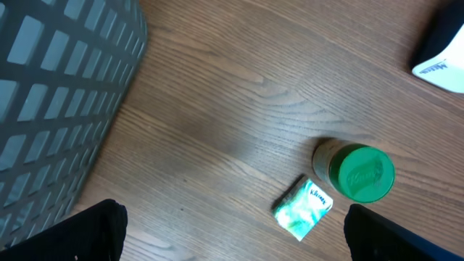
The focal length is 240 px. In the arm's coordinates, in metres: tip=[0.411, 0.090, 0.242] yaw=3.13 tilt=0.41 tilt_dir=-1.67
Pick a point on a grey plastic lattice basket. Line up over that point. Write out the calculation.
Grey plastic lattice basket: pixel (73, 40)
Where the gripper would land: (225, 145)
Error right in the image ~ -0.108 m
Error up in the image ~ 0.092 m
Image right, in the arm's axes = (cos(yaw), sin(yaw)) = (cos(3.13), sin(3.13)) = (-1.000, 0.012)
Image up, in the arm's axes = (-sin(yaw), cos(yaw)) = (-0.012, -1.000)
Move = error right * image right + error up * image up = -0.108 * (-1.000, 0.012) + 0.092 * (-0.012, -1.000) = (0.107, -0.093) m
New position = tip + move = (0.411, 0.090) + (0.107, -0.093) = (0.518, -0.003) m
Length of the move = sqrt(0.107**2 + (-0.093)**2) = 0.142 m
Lined up before the move (within 0.02 m)? 0.142 >= 0.02, so no
